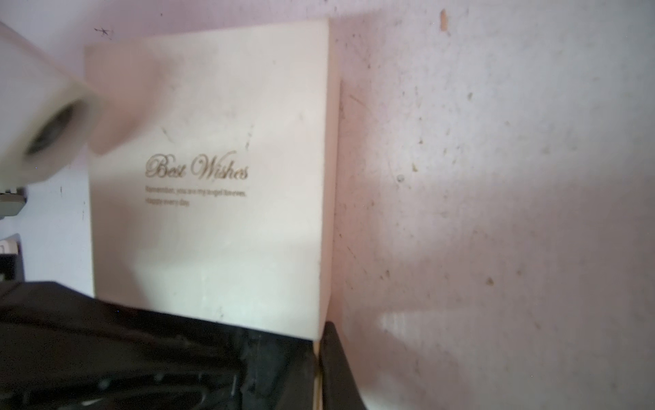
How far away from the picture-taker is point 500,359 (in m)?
0.080

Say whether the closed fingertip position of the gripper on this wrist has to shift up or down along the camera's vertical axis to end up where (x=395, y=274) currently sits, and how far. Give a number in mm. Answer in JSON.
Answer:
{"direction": "up", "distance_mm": 23}

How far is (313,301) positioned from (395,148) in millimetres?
63

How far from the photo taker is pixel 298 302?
81 millimetres

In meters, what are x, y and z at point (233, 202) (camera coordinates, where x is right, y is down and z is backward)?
(-0.030, -0.001, -0.083)

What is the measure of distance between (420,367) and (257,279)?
0.240 ft

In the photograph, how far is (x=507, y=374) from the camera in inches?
3.13

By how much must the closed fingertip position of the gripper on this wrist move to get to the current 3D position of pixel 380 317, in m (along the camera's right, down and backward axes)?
(0.026, -0.005, -0.004)

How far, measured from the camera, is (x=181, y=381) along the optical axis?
0.091 meters

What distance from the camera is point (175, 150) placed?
8.6 cm

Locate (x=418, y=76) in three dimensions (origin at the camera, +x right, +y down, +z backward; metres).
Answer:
(0.039, -0.046, -0.087)

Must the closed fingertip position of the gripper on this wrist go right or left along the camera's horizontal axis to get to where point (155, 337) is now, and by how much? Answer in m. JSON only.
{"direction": "left", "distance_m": 0.062}

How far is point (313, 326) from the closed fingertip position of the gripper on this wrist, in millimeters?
18

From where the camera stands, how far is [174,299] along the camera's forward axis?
90mm

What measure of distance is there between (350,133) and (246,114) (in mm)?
44

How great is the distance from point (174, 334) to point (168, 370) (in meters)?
0.016

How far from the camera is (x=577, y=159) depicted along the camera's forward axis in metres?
0.070

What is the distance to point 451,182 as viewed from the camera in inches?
3.31

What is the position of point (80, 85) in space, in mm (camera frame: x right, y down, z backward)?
(-70, -32, -67)

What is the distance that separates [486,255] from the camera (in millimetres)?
81

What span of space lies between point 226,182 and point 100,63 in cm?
6.6

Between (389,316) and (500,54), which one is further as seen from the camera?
(389,316)

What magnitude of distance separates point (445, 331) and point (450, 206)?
45 mm
